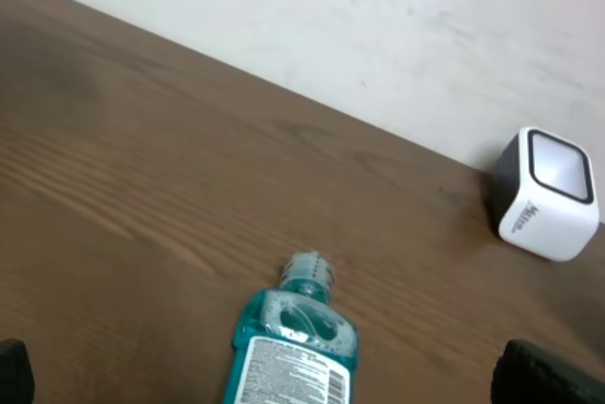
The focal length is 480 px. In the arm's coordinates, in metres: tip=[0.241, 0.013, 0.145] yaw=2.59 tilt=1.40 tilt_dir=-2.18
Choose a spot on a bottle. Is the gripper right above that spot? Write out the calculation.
Bottle: at (288, 373)
Going straight down, the gripper lands: below the image
Gap right in the image: about 0.056 m
Gap up in the image: about 0.083 m
Image right, in the arm's axes = (cos(yaw), sin(yaw)) = (cos(2.59), sin(2.59)) = (-0.852, 0.524)
Image up, in the arm's axes = (-sin(yaw), cos(yaw)) = (-0.524, -0.852)
Move = gap right * image right + gap up * image up = 0.056 * (-0.852, 0.524) + 0.083 * (-0.524, -0.852) = (-0.091, -0.041) m
Goal = tip + move = (0.241, 0.013) + (-0.091, -0.041) = (0.150, -0.028) m
Distance to move = sqrt((-0.091)^2 + (-0.041)^2) = 0.100 m
Lined up (within 0.02 m)? 0.100 >= 0.02, so no
